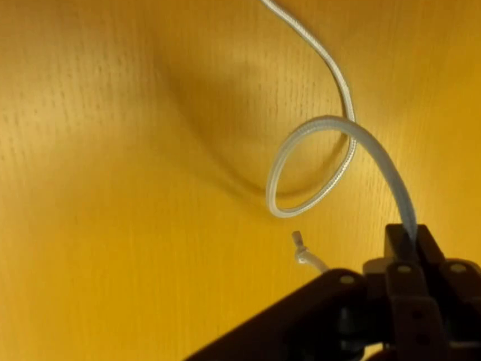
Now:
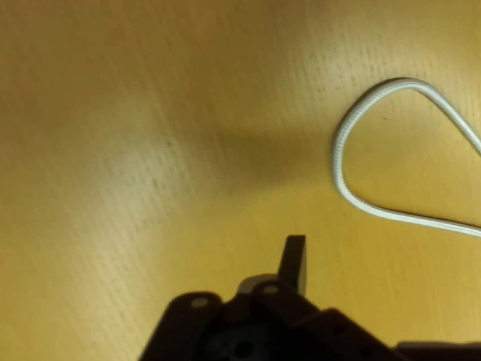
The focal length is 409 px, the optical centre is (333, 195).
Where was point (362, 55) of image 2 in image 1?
out of view
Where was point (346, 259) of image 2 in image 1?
out of view
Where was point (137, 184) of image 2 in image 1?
out of view
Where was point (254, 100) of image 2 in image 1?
out of view
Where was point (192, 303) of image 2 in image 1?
on the gripper
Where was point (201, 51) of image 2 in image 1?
out of view
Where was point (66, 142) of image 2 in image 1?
out of view
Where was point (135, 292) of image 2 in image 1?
out of view
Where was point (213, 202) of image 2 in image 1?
out of view
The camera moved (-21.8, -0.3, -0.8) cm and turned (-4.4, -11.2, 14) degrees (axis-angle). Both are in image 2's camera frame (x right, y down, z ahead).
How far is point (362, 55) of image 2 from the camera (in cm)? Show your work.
Same point in image 1: out of view, so can't triangulate
Estimated depth ≈ 23.9 cm
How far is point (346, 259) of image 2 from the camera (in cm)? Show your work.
Same point in image 1: out of view, so can't triangulate
Estimated depth ≈ 28.5 cm
